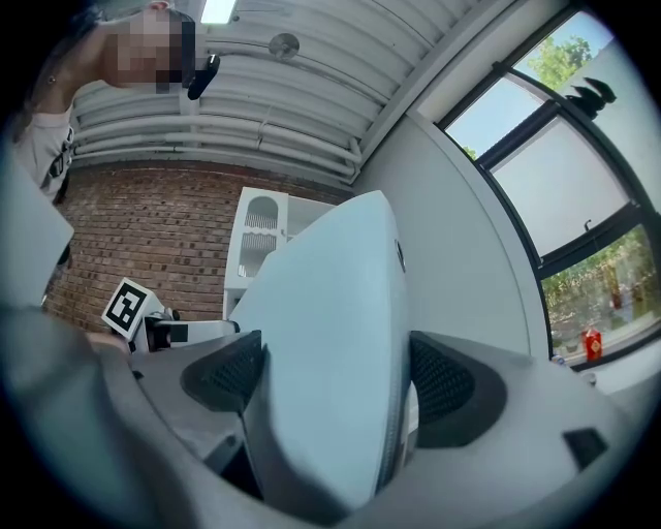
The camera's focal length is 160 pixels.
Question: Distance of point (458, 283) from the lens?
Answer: 0.794 meters

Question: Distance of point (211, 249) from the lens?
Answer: 0.974 meters

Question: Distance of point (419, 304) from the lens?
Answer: 1.027 meters

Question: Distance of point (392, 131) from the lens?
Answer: 1.317 meters

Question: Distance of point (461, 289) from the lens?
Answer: 0.771 meters

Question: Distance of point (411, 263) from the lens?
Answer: 1.129 meters

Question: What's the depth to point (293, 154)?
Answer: 1.340 meters

